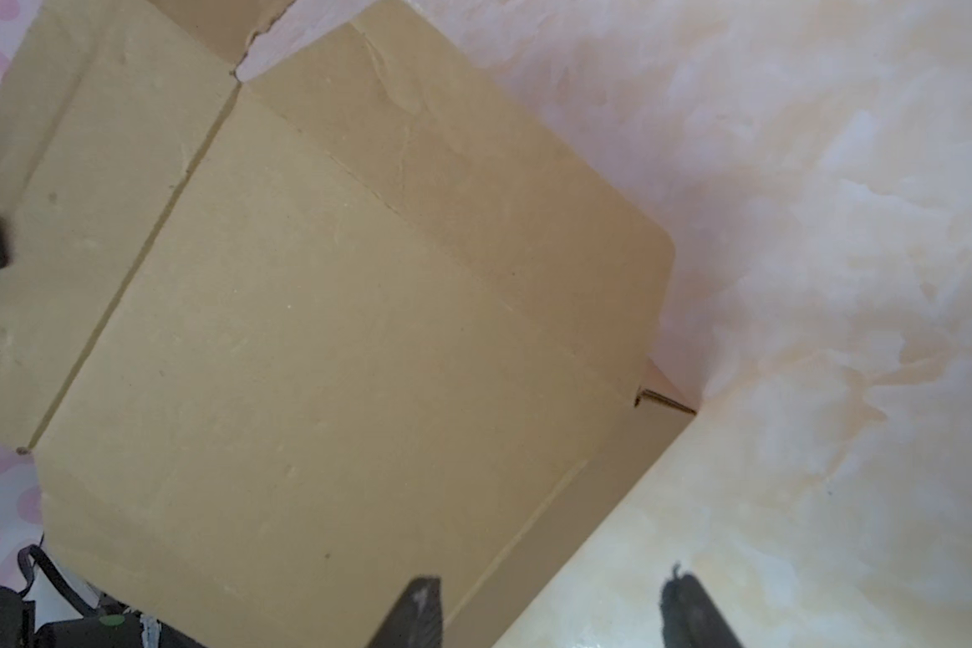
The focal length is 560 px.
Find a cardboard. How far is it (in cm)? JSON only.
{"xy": [303, 343], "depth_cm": 16.9}
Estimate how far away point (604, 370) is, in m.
0.17
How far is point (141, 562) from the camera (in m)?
0.19
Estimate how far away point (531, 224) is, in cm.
17.1
